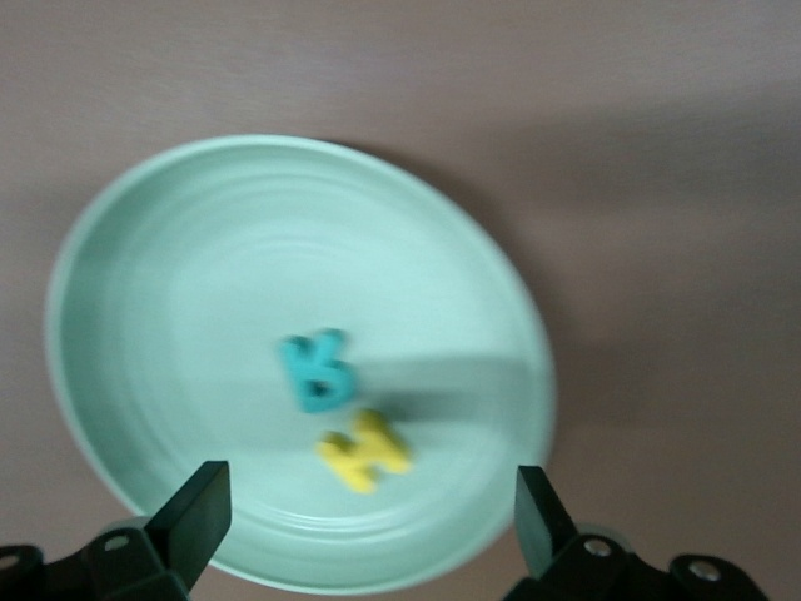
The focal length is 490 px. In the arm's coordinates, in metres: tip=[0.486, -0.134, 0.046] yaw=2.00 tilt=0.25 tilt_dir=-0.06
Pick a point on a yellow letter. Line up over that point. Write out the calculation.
Yellow letter: at (363, 451)
Going straight down, the gripper lands at: (394, 414)
Offset right in the picture ≈ -0.012 m
Offset up in the picture ≈ -0.015 m
Picture right, in the arm's axes = (cos(yaw), sin(yaw)) = (cos(2.00), sin(2.00)) = (-0.416, 0.909)
Picture up, in the arm's axes = (-sin(yaw), cos(yaw)) = (-0.909, -0.416)
Move = offset right · picture right + offset up · picture up = -0.012 · (-0.416, 0.909) + (-0.015) · (-0.909, -0.416) = (0.019, -0.005) m
New position = tip + move = (0.486, -0.134) + (0.019, -0.005) = (0.505, -0.139) m
Distance to move = √(0.019² + (-0.005)²) = 0.01965 m
Lined up before moving (within 0.02 m)? 0.01965 < 0.02, so yes
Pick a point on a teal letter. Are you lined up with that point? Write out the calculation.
Teal letter: at (318, 371)
Going straight down, the gripper lands at: (394, 414)
Offset right in the picture ≈ -0.030 m
Offset up in the picture ≈ 0.024 m
Picture right, in the arm's axes = (cos(yaw), sin(yaw)) = (cos(2.00), sin(2.00)) = (-0.416, 0.909)
Picture up, in the arm's axes = (-sin(yaw), cos(yaw)) = (-0.909, -0.416)
Move = offset right · picture right + offset up · picture up = -0.030 · (-0.416, 0.909) + 0.024 · (-0.909, -0.416) = (-0.009, -0.037) m
New position = tip + move = (0.486, -0.134) + (-0.009, -0.037) = (0.477, -0.171) m
Distance to move = √((-0.009)² + (-0.037)²) = 0.038 m
Lined up (within 0.02 m)? 0.038 ≥ 0.02, so no
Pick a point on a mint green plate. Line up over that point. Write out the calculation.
Mint green plate: at (127, 251)
Going straight down, the gripper lands at: (394, 414)
Offset right in the picture ≈ -0.105 m
Offset up in the picture ≈ 0.072 m
Picture right, in the arm's axes = (cos(yaw), sin(yaw)) = (cos(2.00), sin(2.00)) = (-0.416, 0.909)
Picture up, in the arm's axes = (-sin(yaw), cos(yaw)) = (-0.909, -0.416)
Move = offset right · picture right + offset up · picture up = -0.105 · (-0.416, 0.909) + 0.072 · (-0.909, -0.416) = (-0.022, -0.125) m
New position = tip + move = (0.486, -0.134) + (-0.022, -0.125) = (0.464, -0.259) m
Distance to move = √((-0.022)² + (-0.125)²) = 0.127 m
Lined up before moving (within 0.02 m)? 0.127 ≥ 0.02, so no
